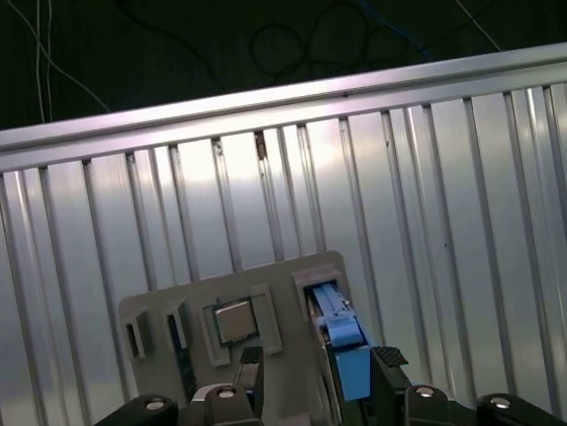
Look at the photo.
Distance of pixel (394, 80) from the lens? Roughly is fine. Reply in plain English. 370 mm or so.
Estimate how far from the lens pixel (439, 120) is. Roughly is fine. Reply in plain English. Around 374 mm.
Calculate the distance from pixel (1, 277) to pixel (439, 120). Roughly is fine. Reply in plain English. They're about 430 mm apart.
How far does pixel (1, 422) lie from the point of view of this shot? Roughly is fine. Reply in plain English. About 372 mm from the camera.
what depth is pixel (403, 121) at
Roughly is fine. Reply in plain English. I'd say 373 mm.
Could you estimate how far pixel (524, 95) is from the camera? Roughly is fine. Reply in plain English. Roughly 374 mm.
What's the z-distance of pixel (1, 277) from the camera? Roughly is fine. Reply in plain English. I'd estimate 369 mm.
